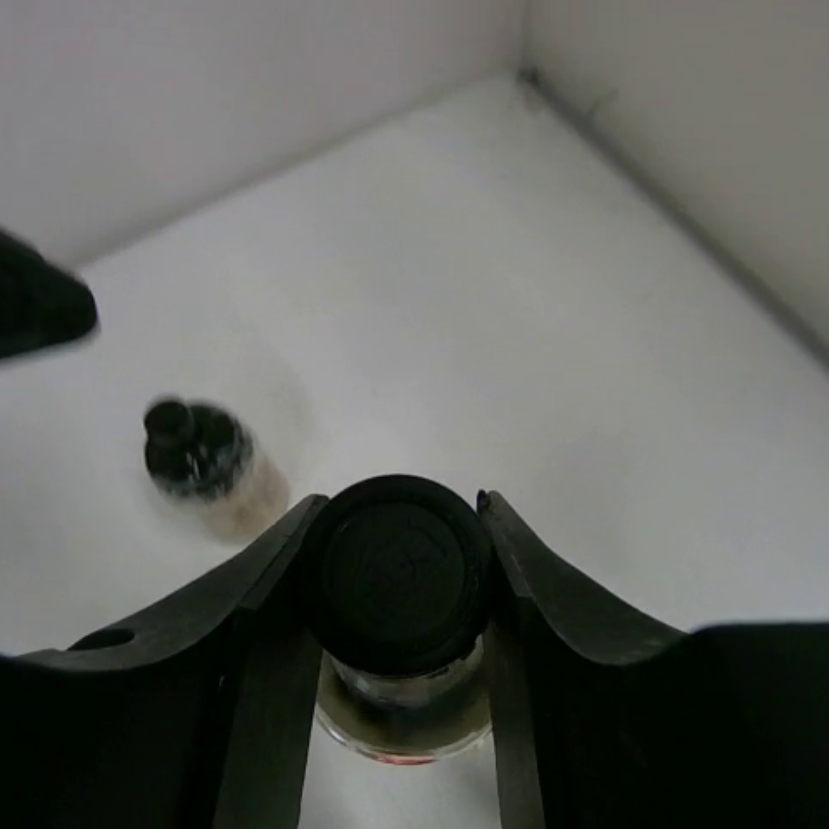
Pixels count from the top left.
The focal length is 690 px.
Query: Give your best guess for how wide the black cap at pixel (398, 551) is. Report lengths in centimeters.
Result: 2.8 cm
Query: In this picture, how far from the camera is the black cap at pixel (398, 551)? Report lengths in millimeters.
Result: 102 mm
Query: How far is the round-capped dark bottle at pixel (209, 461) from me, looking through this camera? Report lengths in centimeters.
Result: 38.0 cm
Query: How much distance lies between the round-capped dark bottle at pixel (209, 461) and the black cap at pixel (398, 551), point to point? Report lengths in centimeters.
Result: 30.3 cm
